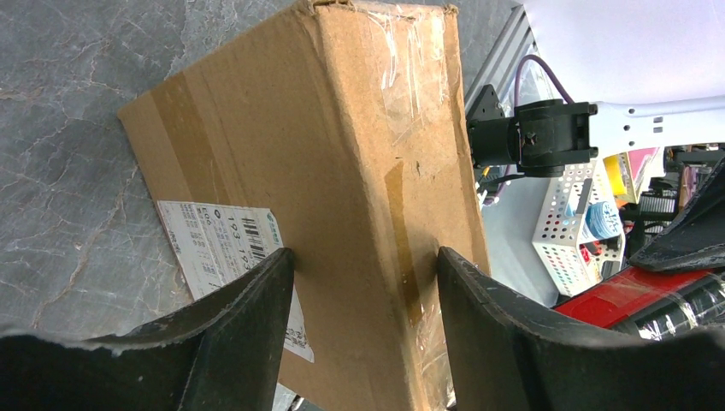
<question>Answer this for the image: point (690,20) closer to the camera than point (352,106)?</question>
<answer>No.</answer>
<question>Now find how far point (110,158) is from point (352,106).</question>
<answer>They're about 19.8 centimeters apart.</answer>
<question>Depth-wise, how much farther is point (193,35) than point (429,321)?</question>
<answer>Point (193,35) sits 12.5 centimeters further back.</answer>
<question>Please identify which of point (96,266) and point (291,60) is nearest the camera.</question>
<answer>It looks like point (291,60) is nearer.</answer>
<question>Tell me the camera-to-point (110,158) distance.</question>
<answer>Approximately 22.7 centimeters.</answer>
